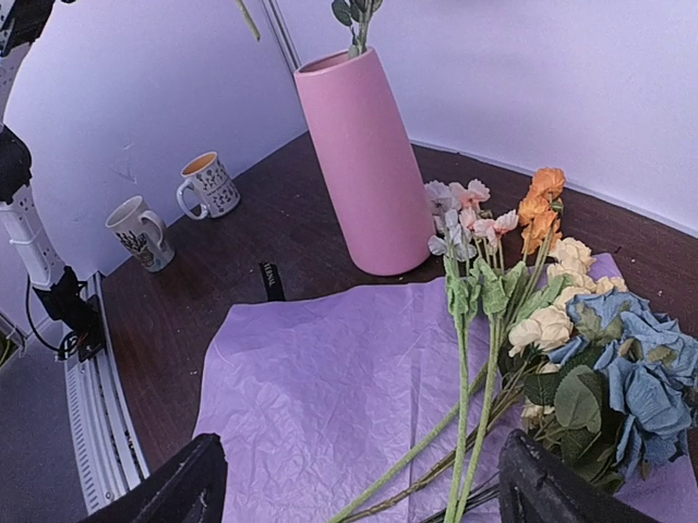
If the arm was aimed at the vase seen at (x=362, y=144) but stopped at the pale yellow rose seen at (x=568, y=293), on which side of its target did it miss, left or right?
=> right
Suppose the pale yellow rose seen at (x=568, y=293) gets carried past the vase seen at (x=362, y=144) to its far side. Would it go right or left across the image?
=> left
